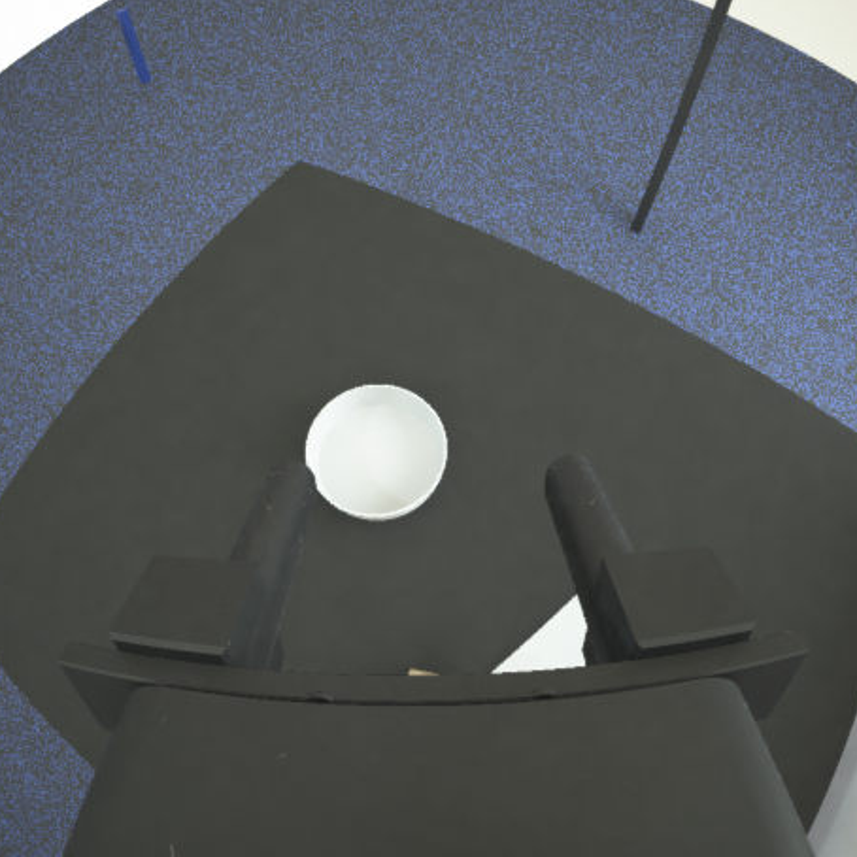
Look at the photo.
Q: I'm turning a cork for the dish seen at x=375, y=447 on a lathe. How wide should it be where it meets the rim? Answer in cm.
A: 12.7
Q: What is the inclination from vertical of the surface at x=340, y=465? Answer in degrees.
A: 90
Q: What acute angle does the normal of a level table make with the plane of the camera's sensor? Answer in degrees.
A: 66
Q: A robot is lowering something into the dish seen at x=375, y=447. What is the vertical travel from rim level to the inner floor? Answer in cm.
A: 3.1
